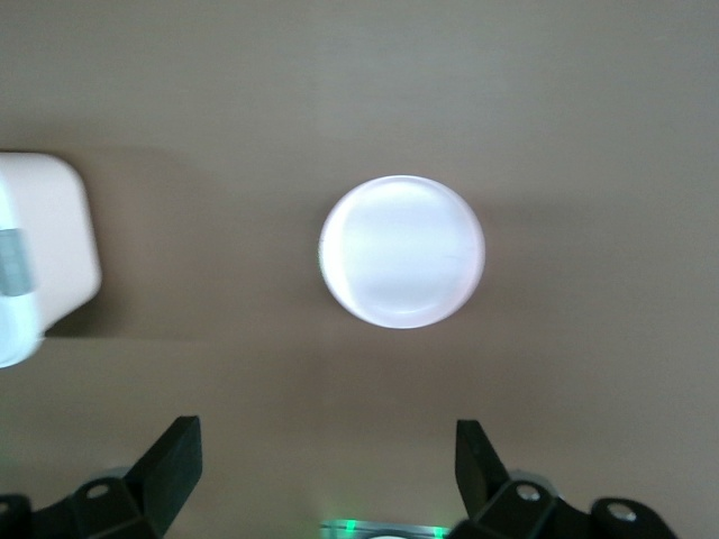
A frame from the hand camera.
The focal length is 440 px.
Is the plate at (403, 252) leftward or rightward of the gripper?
Right, no doubt.
